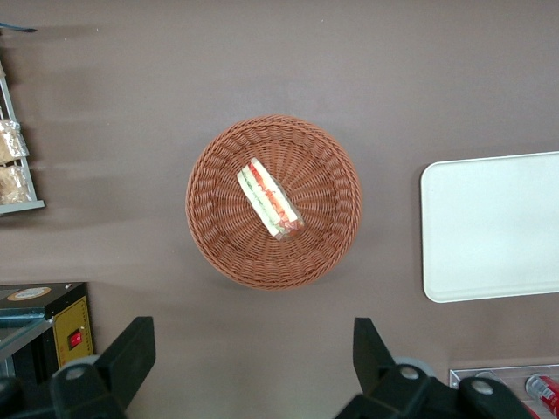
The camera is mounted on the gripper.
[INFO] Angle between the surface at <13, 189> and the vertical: 83°
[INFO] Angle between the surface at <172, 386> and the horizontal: 0°
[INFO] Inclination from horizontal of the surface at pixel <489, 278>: 0°
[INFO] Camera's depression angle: 83°
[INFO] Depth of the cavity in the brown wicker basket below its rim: 47 millimetres
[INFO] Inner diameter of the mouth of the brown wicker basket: 272 millimetres
